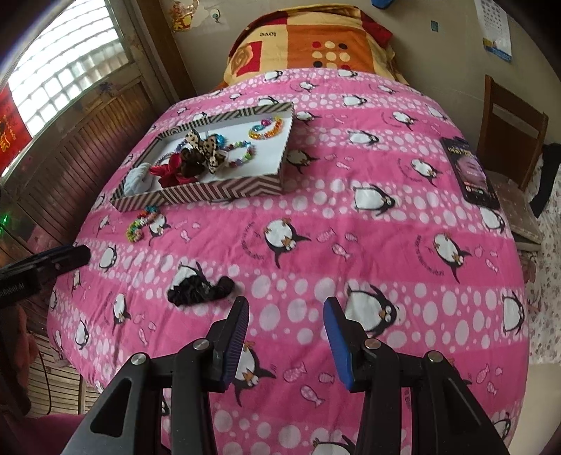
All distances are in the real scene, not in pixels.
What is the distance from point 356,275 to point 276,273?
78 millimetres

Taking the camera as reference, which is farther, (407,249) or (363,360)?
(407,249)

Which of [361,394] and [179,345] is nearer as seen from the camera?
[361,394]

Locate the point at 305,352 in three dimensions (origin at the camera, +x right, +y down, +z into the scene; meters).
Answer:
(0.019, 0.090, 0.170)

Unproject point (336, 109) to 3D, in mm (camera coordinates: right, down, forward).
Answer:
(109, -278, 359)

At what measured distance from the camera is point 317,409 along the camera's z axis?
141mm

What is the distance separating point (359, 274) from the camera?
19.7 cm

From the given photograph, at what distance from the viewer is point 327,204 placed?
0.248 m

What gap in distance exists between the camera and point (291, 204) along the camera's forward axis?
0.257m

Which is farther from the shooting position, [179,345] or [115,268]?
[115,268]

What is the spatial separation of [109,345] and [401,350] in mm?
338

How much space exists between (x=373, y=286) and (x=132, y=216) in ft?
1.277

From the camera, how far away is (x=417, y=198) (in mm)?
231

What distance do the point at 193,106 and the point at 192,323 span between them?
0.624m

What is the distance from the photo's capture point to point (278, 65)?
454 mm

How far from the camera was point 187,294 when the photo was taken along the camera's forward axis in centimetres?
20.8

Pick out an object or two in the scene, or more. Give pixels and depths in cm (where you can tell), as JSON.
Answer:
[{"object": "colourful bead bracelet", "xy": [139, 222]}, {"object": "black scrunchie", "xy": [200, 288], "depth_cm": 20.7}, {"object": "striped box", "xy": [196, 194], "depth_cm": 27.4}, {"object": "patterned pillow", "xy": [309, 42]}, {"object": "phone", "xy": [467, 170]}, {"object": "wooden chair", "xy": [510, 126]}]

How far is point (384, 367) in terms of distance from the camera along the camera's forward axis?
62 mm
